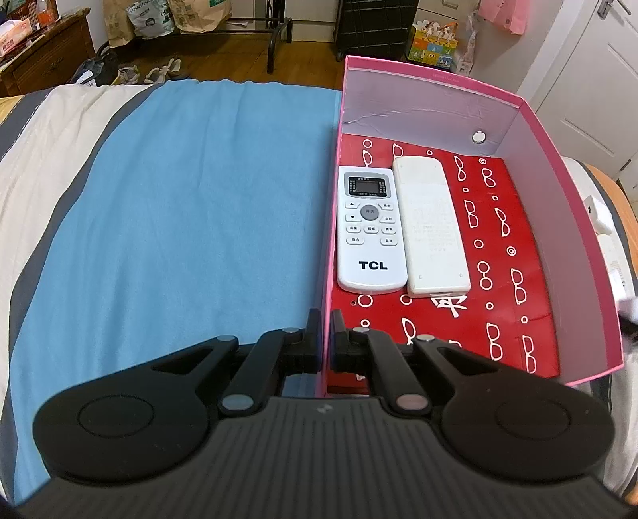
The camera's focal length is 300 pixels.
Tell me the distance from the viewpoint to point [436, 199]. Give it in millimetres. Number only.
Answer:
254
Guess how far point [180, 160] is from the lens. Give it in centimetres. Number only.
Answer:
29.2
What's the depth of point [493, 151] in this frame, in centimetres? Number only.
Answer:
31.0
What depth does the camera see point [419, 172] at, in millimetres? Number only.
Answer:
270
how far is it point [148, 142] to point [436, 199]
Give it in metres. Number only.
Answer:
0.330
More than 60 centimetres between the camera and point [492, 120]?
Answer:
no
